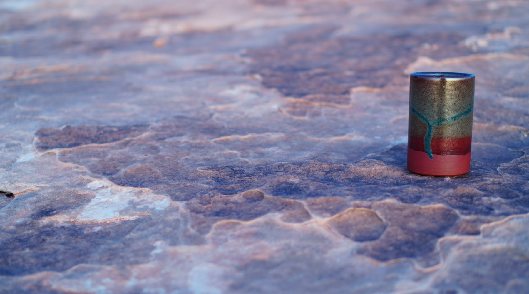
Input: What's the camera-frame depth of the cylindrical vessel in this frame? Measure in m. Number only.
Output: 0.737
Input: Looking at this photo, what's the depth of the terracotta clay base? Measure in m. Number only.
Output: 0.745
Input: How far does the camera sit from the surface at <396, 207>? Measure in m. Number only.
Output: 0.680
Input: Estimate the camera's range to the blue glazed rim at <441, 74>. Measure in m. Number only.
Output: 0.746
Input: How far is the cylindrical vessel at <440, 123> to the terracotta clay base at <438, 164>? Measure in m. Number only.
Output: 0.050
